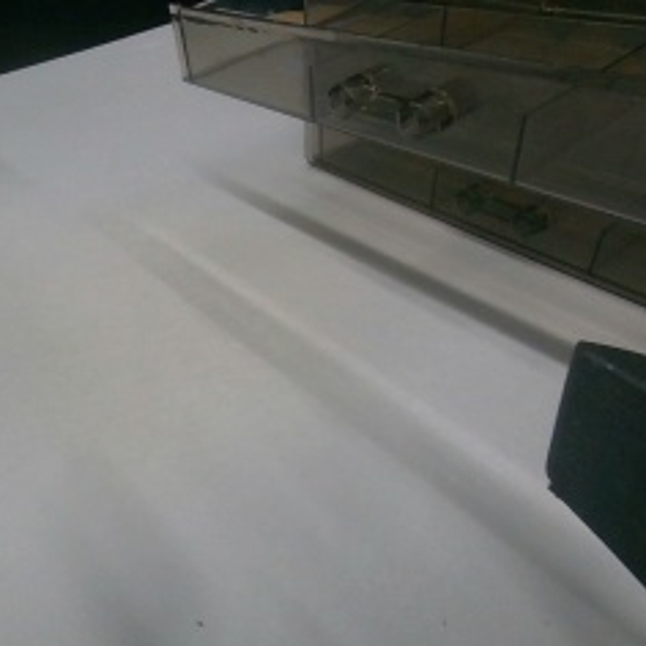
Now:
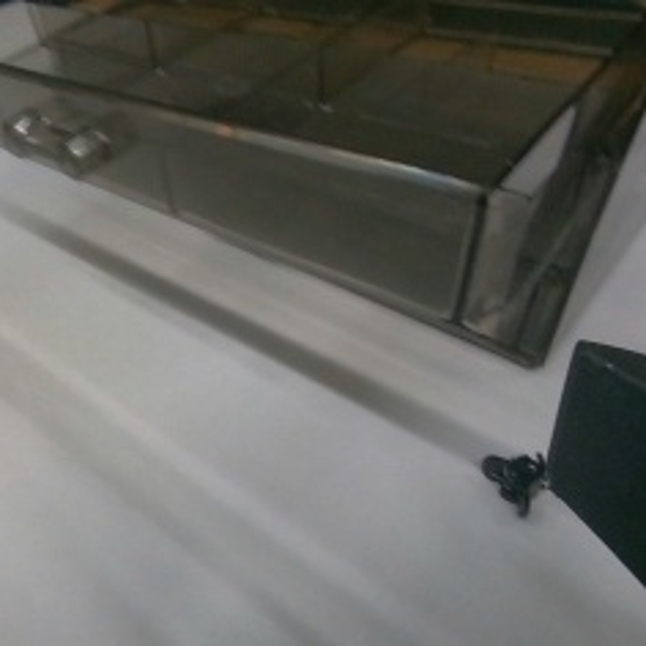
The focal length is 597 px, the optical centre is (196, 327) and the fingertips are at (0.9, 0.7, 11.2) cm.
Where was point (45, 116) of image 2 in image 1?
[372, 82]
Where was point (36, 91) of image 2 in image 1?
[371, 57]
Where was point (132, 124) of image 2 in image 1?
[474, 91]
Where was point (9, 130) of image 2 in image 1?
[337, 92]
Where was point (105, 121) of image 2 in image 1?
[446, 87]
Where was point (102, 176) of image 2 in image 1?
[433, 143]
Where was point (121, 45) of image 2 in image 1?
[402, 34]
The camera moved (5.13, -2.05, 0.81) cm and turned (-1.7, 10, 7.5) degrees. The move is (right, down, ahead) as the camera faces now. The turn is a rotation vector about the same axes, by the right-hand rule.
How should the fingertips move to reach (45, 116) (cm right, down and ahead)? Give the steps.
Same point in image 1: (372, 82)
Lens distortion: small
Corrected for the turn = (372, 82) rotated by (1.7, -10, -7.5) degrees = (231, 55)
Disparity in x = 231 - 45 = 186 px
Pixels from centre = 231 - 196 = 35 px
Depth = (focal length * move right - pixels from centre * move ahead) / disparity = (597 * 5.13 - 35 * 0.81) / 186 = (3062.61 - 28.35) / 186 = 3034.26 / 186 = 16.3 cm
Right of the camera = (x - centre x) * depth / focal length = (45 - 196) * 16.3 / 597 = -4.1 cm
Down from the camera = (y - centre y) * depth / focal length = (116 - 327) * 16.3 / 597 = -5.8 cm
From the fingertips = (right, down, depth) - fingertips = (-4.1, -5.8, 16.3) - (0.9, 0.7, 11.2) = (-5.0, -6.5, 5.1) cm
Between the fingers? no
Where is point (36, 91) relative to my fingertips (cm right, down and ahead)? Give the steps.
Same point in image 1: (371, 57)
Lens distortion: small
Corrected for the turn = (371, 57) rotated by (1.7, -10, -7.5) degrees = (227, 30)
Disparity in x = 227 - 36 = 191 px
Pixels from centre = 227 - 196 = 31 px
Depth = (focal length * move right - pixels from centre * move ahead) / disparity = (597 * 5.13 - 31 * 0.81) / 191 = (3062.61 - 25.11) / 191 = 3037.5 / 191 = 15.9 cm
Right of the camera = (x - centre x) * depth / focal length = (36 - 196) * 15.9 / 597 = -4.3 cm
Down from the camera = (y - centre y) * depth / focal length = (91 - 327) * 15.9 / 597 = -6.3 cm
From the fingertips = (right, down, depth) - fingertips = (-4.3, -6.3, 15.9) - (0.9, 0.7, 11.2) = (-5.2, -7.0, 4.7) cm
Between the fingers? no
